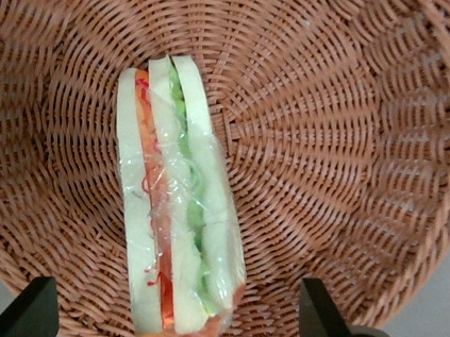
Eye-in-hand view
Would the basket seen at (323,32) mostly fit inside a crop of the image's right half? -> yes
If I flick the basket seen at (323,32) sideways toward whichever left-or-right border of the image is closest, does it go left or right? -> right
